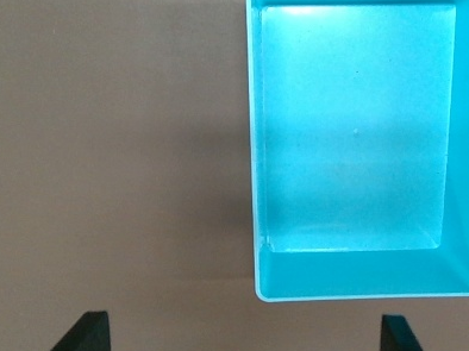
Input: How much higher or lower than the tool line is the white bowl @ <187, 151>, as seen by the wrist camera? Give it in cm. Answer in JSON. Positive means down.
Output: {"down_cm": null}
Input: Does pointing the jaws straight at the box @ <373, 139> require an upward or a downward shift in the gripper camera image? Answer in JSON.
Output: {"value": "up"}
